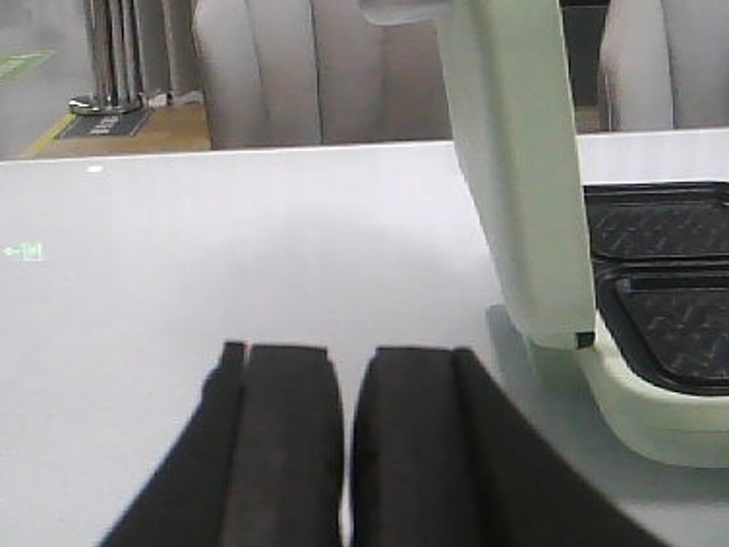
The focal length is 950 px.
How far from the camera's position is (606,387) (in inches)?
15.88

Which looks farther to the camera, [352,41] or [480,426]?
[352,41]

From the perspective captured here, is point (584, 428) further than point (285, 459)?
Yes

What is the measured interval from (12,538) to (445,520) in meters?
0.368

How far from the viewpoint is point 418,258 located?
663 millimetres

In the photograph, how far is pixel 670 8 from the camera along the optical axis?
132.9 cm

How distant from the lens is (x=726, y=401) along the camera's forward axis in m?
0.384

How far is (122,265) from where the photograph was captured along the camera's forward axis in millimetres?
668

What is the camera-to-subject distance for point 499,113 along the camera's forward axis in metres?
0.336

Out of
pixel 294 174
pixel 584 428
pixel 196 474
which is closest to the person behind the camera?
pixel 196 474

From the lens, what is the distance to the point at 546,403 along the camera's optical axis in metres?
0.487

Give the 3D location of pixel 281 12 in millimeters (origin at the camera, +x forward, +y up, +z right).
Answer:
(1684, 472, -151)

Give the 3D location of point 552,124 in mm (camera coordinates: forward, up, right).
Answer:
(335, 53, 67)

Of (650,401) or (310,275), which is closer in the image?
(650,401)

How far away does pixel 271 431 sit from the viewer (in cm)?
9.7

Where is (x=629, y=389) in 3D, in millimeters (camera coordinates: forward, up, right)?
(391, -46, 107)

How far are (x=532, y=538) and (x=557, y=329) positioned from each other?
11.91 inches

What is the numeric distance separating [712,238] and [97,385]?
348 mm

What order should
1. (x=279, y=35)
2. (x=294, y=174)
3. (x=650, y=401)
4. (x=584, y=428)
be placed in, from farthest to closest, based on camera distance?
1. (x=279, y=35)
2. (x=294, y=174)
3. (x=584, y=428)
4. (x=650, y=401)

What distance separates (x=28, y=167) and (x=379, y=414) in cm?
84.9

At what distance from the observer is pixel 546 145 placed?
1.109ft

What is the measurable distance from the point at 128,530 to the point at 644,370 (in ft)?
1.152

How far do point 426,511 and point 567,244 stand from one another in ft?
0.908
